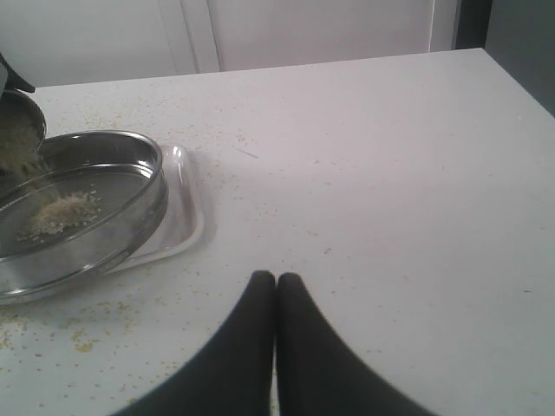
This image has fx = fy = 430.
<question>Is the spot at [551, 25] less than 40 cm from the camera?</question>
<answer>No.</answer>
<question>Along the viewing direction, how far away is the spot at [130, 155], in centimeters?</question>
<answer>About 44.3 cm.</answer>
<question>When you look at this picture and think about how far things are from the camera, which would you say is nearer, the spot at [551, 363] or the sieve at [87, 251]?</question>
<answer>The spot at [551, 363].</answer>
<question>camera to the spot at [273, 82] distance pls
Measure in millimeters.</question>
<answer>About 645 mm.</answer>
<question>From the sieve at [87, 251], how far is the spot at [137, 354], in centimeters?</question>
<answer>About 8.5 cm.</answer>
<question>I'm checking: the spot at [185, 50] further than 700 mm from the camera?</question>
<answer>Yes.</answer>
